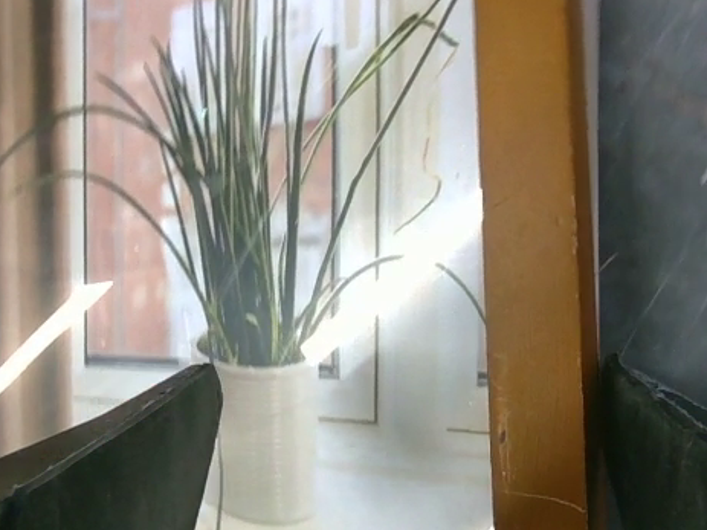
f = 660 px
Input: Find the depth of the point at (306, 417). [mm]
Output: 184 mm.
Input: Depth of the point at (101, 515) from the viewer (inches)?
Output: 3.7 in.
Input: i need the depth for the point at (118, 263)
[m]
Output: 0.221 m.
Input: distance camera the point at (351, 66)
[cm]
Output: 17.8 cm.
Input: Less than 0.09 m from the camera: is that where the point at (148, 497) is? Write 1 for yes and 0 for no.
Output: 0
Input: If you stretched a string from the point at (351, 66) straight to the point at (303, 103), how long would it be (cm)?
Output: 1.7 cm.
